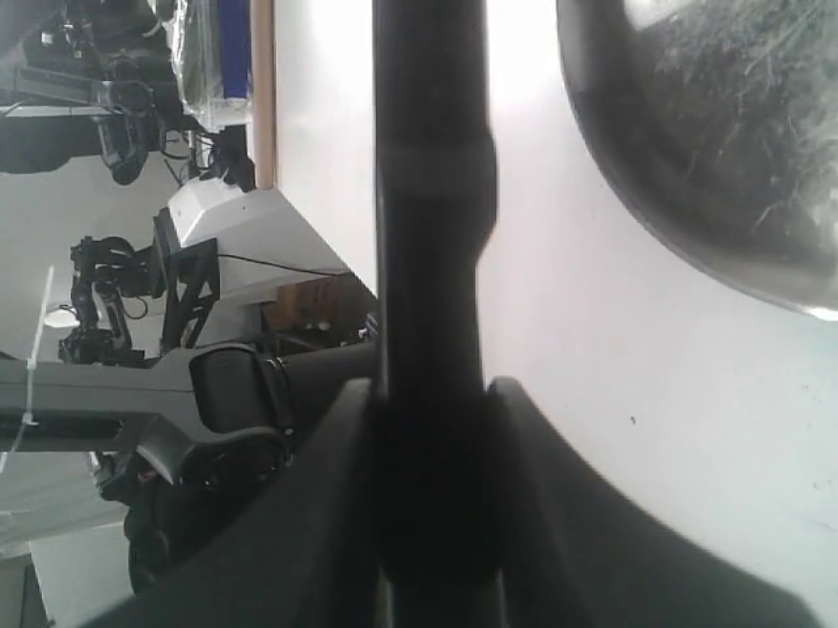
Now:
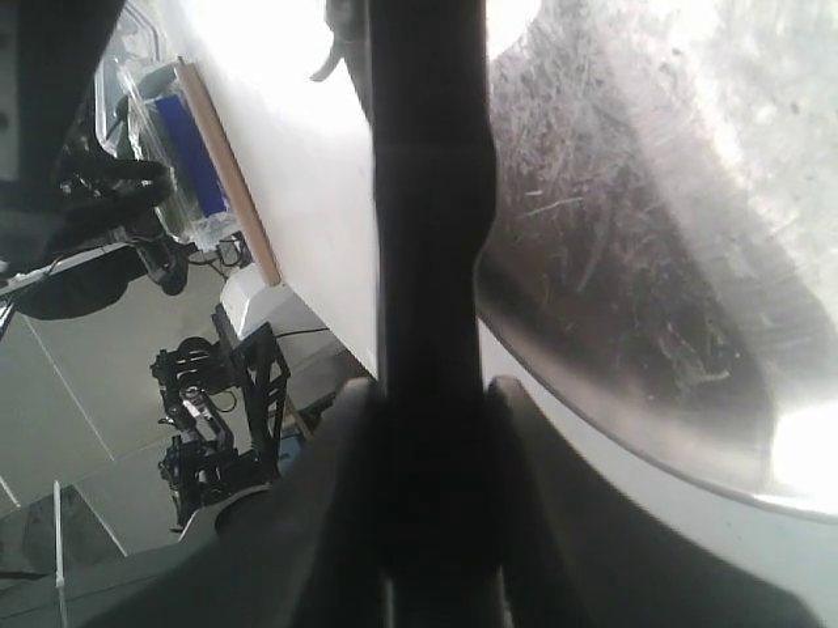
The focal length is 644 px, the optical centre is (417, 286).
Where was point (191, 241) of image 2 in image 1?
[200, 116]
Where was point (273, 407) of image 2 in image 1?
[192, 323]
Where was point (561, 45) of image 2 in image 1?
out of view
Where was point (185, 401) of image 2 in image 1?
[95, 293]
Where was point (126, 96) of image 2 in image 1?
out of view
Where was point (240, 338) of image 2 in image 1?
[182, 245]
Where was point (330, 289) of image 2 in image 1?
[353, 190]
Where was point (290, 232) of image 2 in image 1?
[321, 128]
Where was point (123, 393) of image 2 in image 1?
[24, 271]
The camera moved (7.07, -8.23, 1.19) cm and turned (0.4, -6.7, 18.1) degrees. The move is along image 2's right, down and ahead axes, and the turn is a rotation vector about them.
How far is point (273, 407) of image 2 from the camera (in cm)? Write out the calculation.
In image 1: (192, 323)
Lens distortion: small
Corrected for the turn = (192, 323) rotated by (-0.4, 6.7, -18.1) degrees = (295, 381)
Shift in y = 381 - 407 = -26 px
Pixels from centre = 381 - 286 = 95 px
Depth = (focal length * move down - pixels from centre * move ahead) / shift = (644 * (-8.23) - 95 * 1.19) / (-26) = (-5300.12 - 113.05) / (-26) = -5413.17 / (-26) = 208.2 cm
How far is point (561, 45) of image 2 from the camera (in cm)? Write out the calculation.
In image 1: out of view, so can't triangulate
Depth by eye ≈ 17.4 cm
